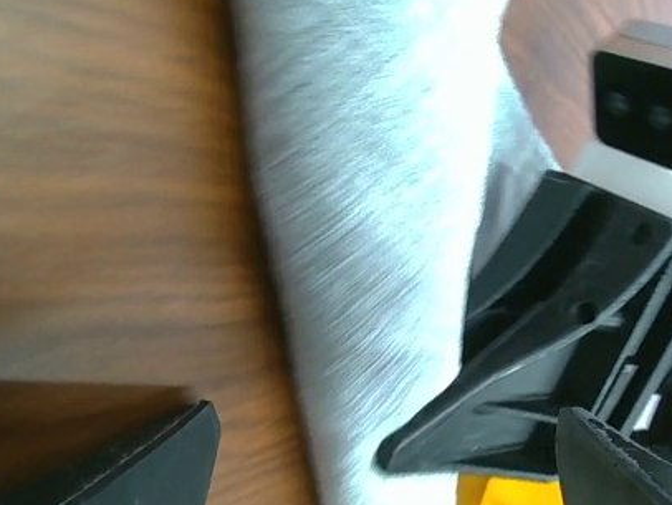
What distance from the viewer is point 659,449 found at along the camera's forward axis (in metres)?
0.264

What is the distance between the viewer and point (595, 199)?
22.0cm

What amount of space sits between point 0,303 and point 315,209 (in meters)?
0.059

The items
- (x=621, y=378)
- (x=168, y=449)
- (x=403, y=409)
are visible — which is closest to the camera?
(x=168, y=449)

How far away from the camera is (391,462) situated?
0.179 m

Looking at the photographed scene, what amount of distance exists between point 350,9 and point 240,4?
0.064ft

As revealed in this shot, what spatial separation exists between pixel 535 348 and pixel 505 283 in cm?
3.1

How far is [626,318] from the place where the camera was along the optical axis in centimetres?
20.4

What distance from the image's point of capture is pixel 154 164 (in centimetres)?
12.2

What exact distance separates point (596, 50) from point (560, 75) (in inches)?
3.18

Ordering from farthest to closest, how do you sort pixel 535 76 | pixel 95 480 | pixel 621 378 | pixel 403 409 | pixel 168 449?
pixel 535 76 → pixel 621 378 → pixel 403 409 → pixel 168 449 → pixel 95 480

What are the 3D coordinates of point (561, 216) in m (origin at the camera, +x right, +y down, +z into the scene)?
(0.079, -0.013, 0.219)

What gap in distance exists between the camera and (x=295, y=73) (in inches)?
4.83

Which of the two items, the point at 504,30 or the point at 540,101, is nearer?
the point at 504,30

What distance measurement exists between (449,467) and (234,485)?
0.217 ft

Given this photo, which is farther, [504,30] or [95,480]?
[504,30]

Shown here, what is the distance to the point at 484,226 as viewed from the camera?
227 millimetres

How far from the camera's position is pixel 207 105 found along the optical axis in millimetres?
128

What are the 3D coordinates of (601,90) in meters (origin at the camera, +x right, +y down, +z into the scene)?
(0.094, -0.058, 0.225)

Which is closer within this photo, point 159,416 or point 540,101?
point 159,416

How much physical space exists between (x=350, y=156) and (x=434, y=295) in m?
0.045

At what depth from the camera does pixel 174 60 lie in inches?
4.69

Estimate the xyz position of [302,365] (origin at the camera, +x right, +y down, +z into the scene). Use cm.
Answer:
(-0.9, 2.9, 16.8)
